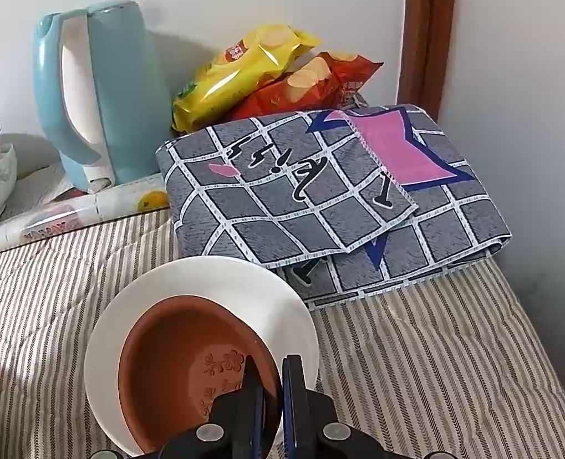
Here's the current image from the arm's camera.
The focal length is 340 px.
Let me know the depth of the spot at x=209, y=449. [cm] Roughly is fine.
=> Depth: 7 cm.
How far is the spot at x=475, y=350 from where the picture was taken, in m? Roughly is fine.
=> Depth: 0.21 m.
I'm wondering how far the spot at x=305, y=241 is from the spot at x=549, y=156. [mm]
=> Around 304 mm.
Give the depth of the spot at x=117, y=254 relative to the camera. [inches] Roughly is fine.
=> I'd say 11 in.
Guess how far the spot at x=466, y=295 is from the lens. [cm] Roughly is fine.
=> About 25 cm from the camera.
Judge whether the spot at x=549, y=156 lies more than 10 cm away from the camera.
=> yep
